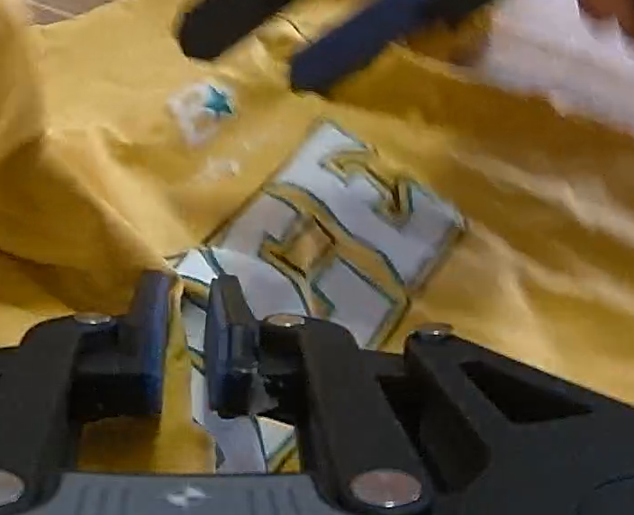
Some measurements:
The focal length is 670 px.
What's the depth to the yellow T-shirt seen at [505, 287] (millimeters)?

165mm.

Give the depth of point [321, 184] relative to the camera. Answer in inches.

7.6in.

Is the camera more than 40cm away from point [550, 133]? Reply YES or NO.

NO.

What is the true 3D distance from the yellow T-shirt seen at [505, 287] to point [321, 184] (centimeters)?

6.1cm.

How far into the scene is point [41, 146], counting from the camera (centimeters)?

14.5cm.

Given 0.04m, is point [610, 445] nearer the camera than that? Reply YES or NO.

NO.

